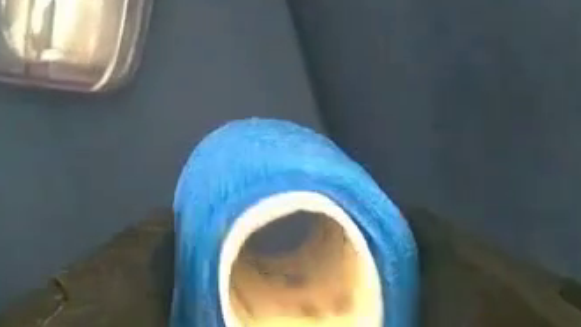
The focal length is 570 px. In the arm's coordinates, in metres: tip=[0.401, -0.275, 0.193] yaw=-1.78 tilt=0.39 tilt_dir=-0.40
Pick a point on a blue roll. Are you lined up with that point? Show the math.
Blue roll: at (294, 271)
Going straight down, the gripper lands at: (223, 174)
Gap right in the picture ≈ 0.002 m
Gap up in the picture ≈ -0.010 m
Picture right, in the arm's axes = (cos(yaw), sin(yaw)) = (cos(-1.78), sin(-1.78)) = (-0.208, -0.978)
Picture up, in the arm's axes = (-sin(yaw), cos(yaw)) = (0.978, -0.208)
Move = gap right × picture right + gap up × picture up = 0.002 × (-0.208, -0.978) + (-0.010) × (0.978, -0.208) = (-0.010, 0.000) m
Target = tip + move = (0.401, -0.275) + (-0.010, 0.000) = (0.391, -0.275) m
Distance to move = √((-0.010)² + 0.000²) = 0.010 m
Lined up (within 0.02 m)? 0.010 < 0.02, so yes
